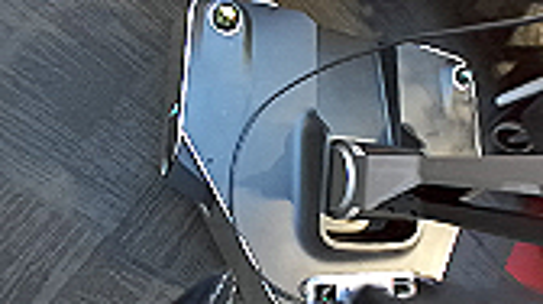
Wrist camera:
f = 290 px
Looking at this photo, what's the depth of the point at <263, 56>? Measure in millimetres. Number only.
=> 490
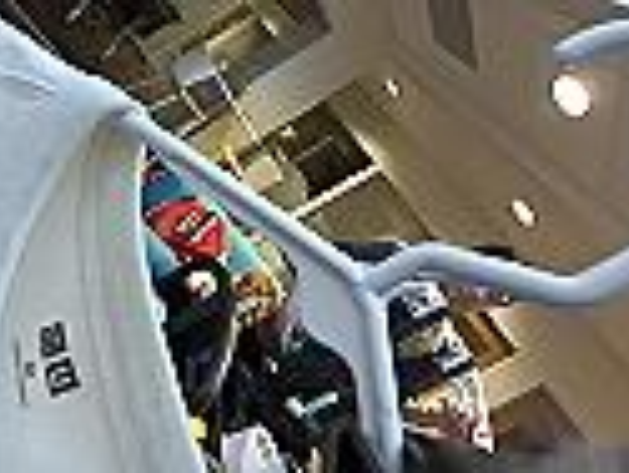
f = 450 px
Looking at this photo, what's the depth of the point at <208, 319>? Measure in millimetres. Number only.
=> 953
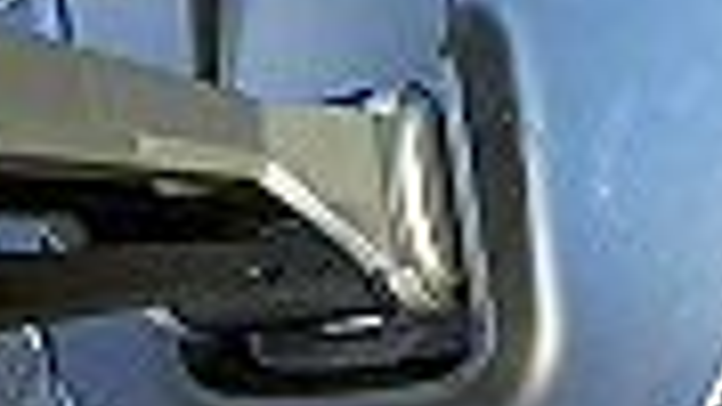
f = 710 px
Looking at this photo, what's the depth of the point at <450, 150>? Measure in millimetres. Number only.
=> 388
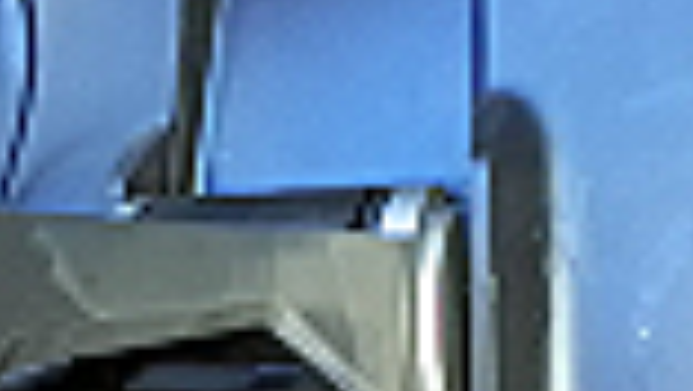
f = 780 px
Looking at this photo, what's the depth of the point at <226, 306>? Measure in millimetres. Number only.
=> 218
